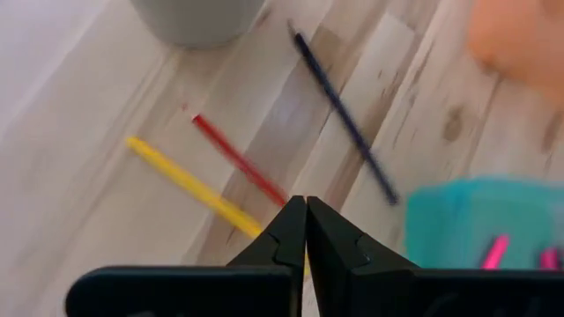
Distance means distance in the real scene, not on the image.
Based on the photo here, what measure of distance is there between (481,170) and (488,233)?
0.192 ft

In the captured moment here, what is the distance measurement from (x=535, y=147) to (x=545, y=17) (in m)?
0.130

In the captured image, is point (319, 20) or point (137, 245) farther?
point (319, 20)

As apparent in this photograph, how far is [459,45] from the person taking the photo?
0.269 meters

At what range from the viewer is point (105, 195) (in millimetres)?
189

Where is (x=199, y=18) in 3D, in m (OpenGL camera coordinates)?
(-0.048, 0.081, -0.161)

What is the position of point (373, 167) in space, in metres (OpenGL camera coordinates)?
(0.074, -0.006, -0.236)

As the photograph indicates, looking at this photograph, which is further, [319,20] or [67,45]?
[319,20]

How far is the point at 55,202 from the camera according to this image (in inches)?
7.14

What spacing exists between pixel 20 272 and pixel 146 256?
72 millimetres

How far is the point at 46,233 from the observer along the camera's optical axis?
0.587ft

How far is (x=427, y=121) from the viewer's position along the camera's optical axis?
10.00 inches

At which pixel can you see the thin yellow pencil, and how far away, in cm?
(190, 186), 20.2 cm

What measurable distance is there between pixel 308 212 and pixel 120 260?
160 mm

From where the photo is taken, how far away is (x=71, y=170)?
18.5 cm

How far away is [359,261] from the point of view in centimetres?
6.0

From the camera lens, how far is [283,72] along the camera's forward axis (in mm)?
224

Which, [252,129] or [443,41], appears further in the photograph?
[443,41]
